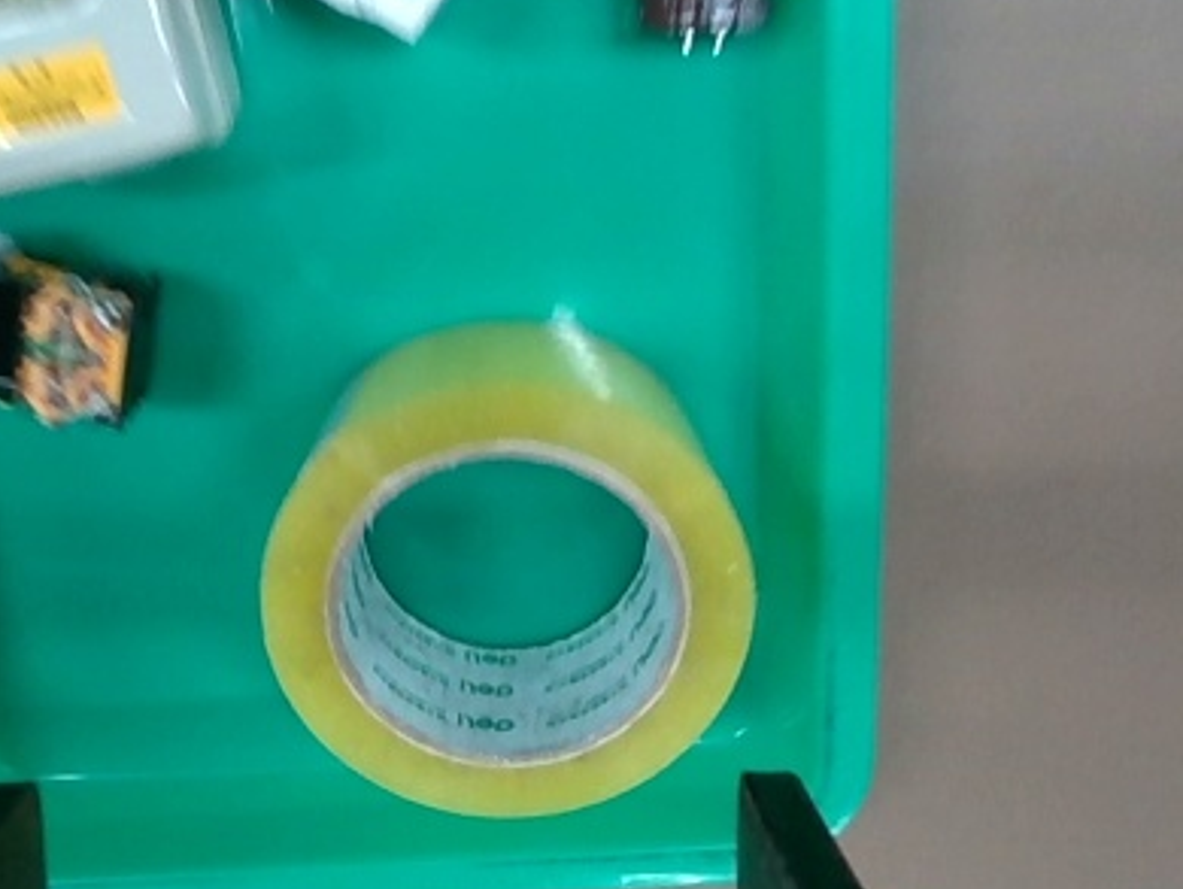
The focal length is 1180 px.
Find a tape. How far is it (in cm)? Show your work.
Location: (456, 723)
Endpoints: (409, 795), (627, 358)
Size in the image = √((627 - 409)² + (795 - 358)²) = 488 px
Real size ≈ 11.6 cm
Distance from the camera = focal length · real size / size in the image = 1180 · 11.6 / 488 = 28.0 cm
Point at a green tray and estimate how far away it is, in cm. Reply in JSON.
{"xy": [31, 602], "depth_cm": 31.7}
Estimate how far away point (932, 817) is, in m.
0.334
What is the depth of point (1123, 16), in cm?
27.0
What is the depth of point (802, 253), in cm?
27.0
